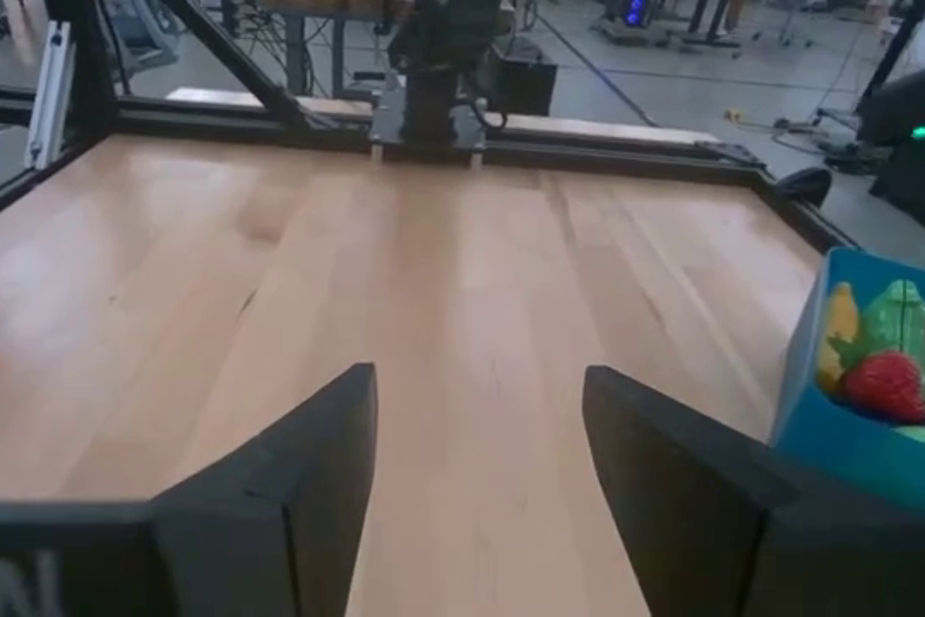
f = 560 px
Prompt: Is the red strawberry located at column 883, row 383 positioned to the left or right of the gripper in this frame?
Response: right

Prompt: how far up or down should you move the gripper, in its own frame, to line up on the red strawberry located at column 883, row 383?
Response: down 3.2 inches

